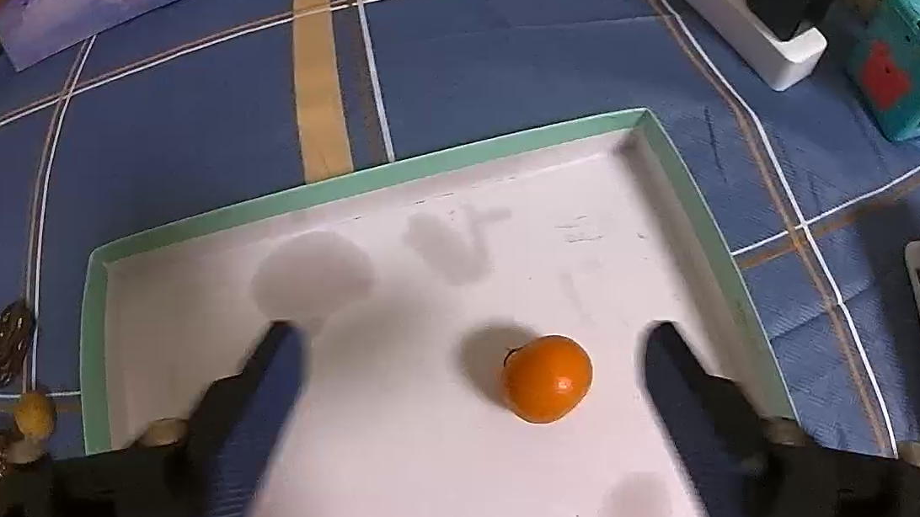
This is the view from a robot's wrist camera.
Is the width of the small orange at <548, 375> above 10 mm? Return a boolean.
true
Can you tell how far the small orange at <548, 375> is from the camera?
17.4 cm from the camera.
